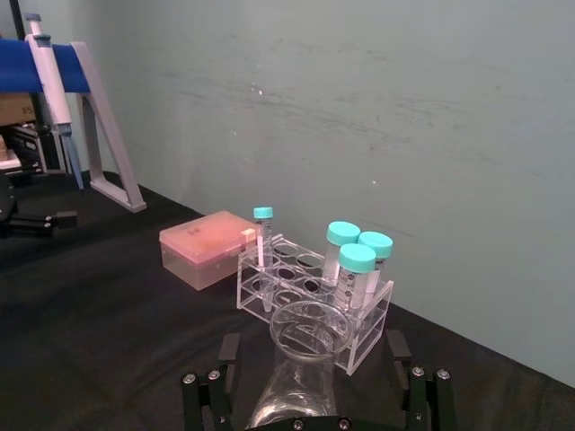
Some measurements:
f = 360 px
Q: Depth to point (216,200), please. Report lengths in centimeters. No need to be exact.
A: Roughly 105cm.
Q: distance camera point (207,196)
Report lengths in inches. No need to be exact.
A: Roughly 42in.
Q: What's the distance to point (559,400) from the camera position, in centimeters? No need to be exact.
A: Roughly 34cm.
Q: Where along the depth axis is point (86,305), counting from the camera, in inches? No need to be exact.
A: Roughly 16in.
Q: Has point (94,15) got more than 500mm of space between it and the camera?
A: Yep.
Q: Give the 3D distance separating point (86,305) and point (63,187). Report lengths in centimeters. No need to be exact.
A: Roughly 39cm.
